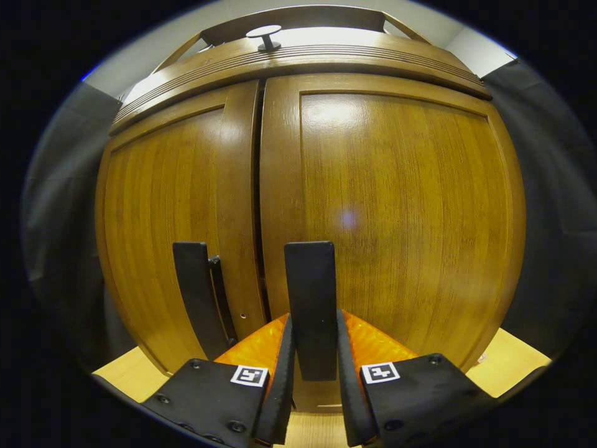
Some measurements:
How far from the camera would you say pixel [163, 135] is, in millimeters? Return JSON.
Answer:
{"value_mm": 175}
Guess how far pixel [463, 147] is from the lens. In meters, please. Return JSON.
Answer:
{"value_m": 0.133}
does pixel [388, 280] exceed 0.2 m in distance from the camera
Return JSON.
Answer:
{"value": false}
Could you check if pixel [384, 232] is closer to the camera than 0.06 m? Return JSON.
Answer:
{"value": false}
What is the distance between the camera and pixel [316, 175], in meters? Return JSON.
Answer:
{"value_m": 0.156}
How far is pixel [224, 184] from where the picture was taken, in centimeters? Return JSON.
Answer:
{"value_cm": 16.6}
